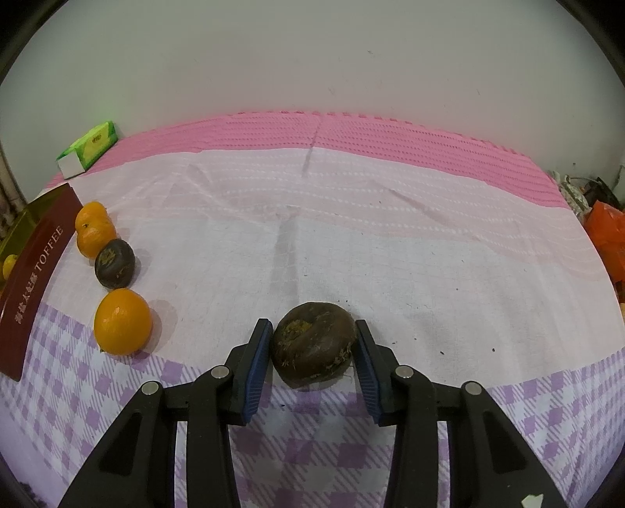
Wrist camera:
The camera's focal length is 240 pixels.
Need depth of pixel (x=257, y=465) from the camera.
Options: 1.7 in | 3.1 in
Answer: 3.1 in
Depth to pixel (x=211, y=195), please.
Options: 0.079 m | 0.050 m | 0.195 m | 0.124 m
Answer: 0.195 m
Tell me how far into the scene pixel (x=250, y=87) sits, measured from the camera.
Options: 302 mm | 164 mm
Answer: 302 mm
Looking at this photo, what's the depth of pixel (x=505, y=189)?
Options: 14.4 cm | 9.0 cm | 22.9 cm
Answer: 22.9 cm
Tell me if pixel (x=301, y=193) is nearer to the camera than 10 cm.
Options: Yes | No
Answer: No
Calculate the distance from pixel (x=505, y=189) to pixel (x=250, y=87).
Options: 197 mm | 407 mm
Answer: 407 mm
